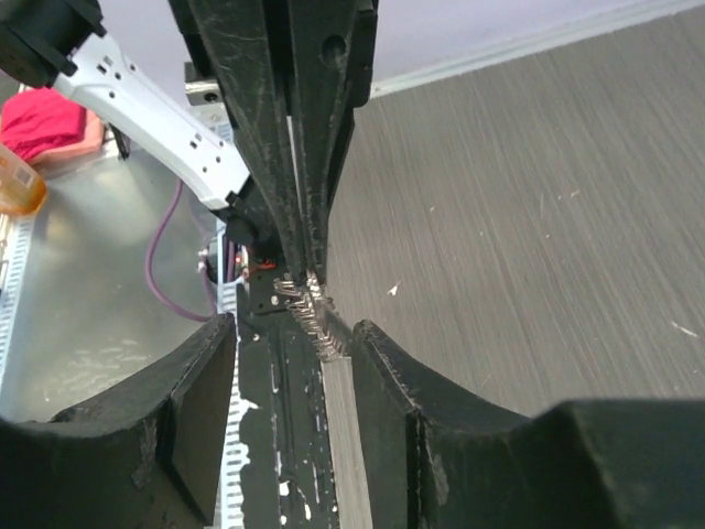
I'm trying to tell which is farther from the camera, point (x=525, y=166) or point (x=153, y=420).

point (x=525, y=166)

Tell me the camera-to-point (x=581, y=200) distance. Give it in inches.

23.4 in

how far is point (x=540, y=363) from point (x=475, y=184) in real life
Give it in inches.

9.3 in

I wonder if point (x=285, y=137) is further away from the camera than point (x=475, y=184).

no

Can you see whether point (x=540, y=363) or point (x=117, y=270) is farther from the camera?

point (x=117, y=270)

